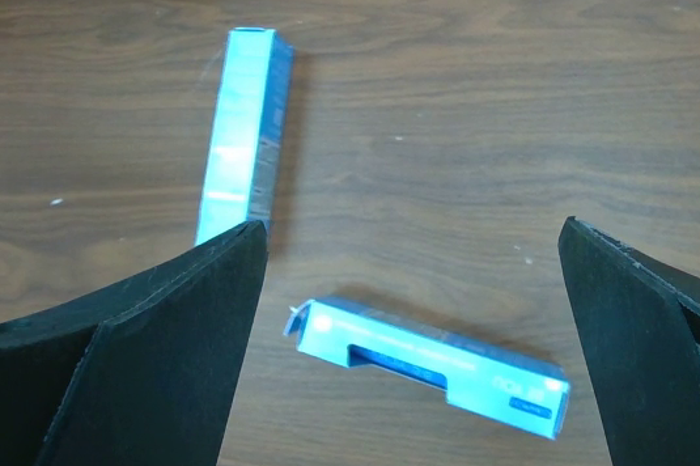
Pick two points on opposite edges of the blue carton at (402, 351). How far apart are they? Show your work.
True span ≈ 17.0 cm
Edge pixels: (291, 315), (566, 406)
Apparent span = √((566 - 291)² + (406 - 315)²) = 290 px
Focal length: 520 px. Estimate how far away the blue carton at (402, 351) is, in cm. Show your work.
Distance = focal length × true span / apparent span = 520 × 17.0 / 290 = 30.5 cm
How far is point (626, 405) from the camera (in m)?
0.10
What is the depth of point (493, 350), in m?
0.32
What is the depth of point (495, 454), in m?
0.32
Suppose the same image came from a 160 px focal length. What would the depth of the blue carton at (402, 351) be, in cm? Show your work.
Distance = focal length × true span / apparent span = 160 × 17.0 / 290 = 9.4 cm
